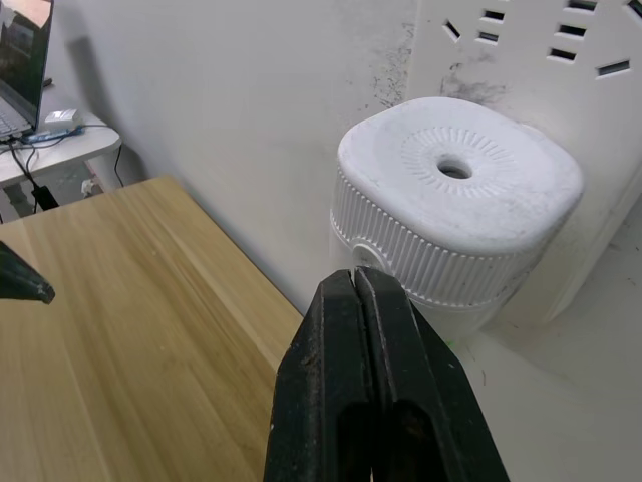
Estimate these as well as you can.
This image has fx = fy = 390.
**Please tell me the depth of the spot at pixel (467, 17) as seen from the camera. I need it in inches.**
Approximately 5 in.

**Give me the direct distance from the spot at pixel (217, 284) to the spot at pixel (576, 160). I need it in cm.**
Approximately 35 cm.

